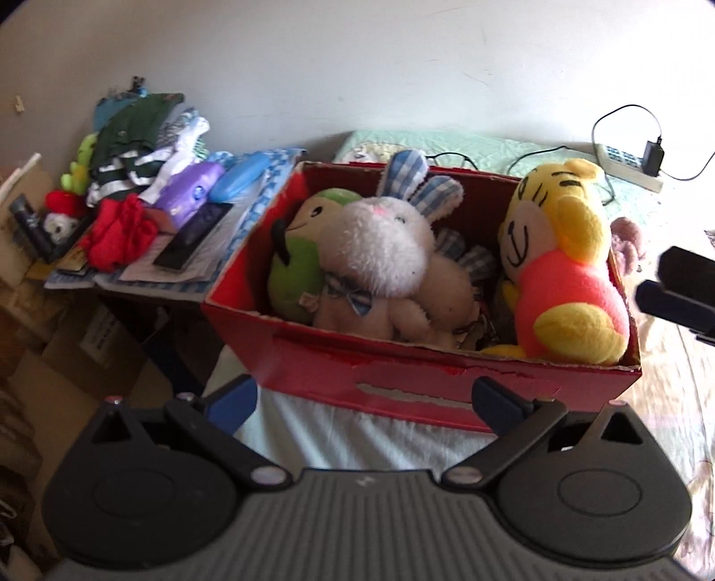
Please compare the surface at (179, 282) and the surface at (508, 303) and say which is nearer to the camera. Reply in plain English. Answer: Looking at the surface at (179, 282) and the surface at (508, 303), the camera sits closer to the surface at (508, 303).
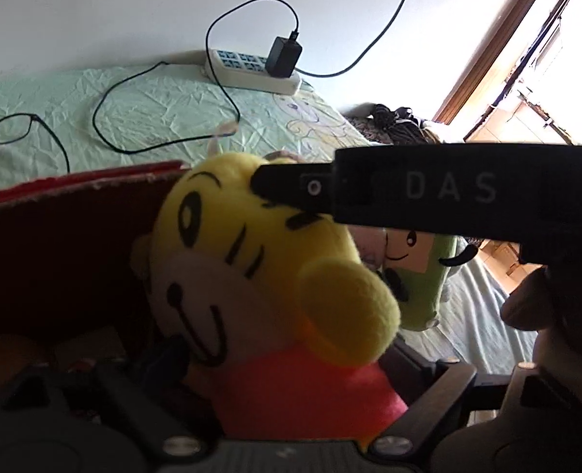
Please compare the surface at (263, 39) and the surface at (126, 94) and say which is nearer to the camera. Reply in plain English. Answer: Looking at the surface at (263, 39) and the surface at (126, 94), the camera sits closer to the surface at (126, 94).
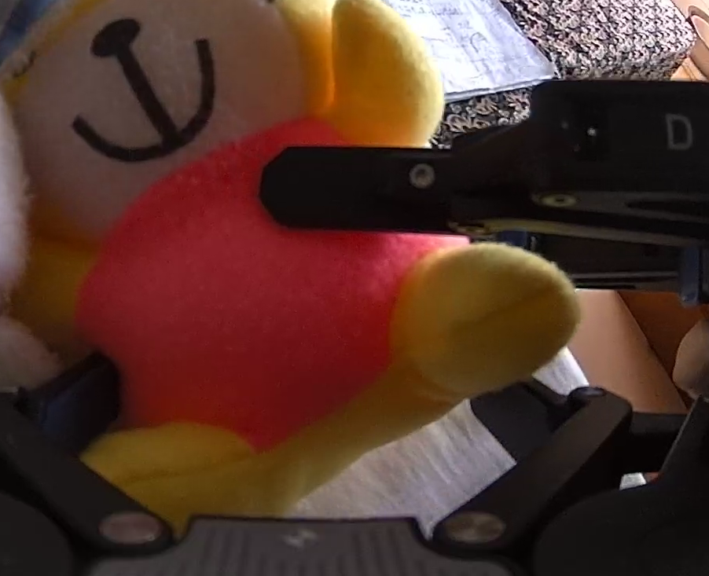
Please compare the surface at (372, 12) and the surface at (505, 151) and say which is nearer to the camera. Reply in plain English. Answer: Looking at the surface at (372, 12) and the surface at (505, 151), the camera sits closer to the surface at (505, 151).
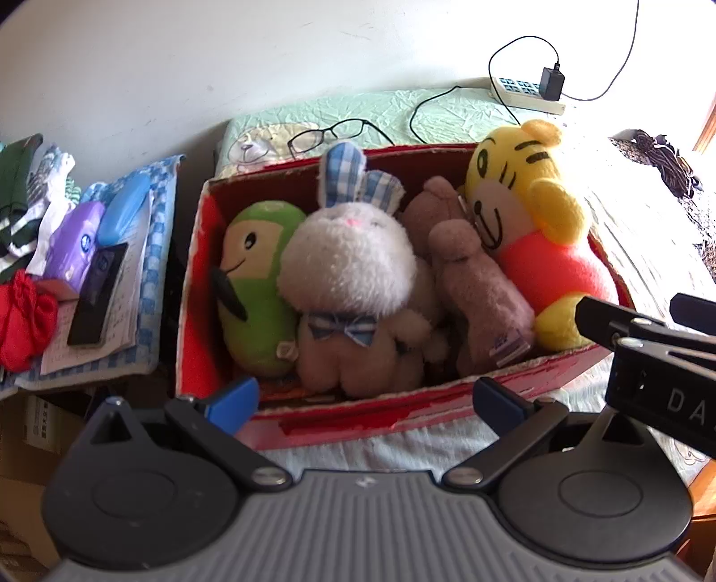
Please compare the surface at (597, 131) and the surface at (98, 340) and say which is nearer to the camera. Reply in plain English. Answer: Looking at the surface at (597, 131) and the surface at (98, 340), the camera sits closer to the surface at (98, 340).
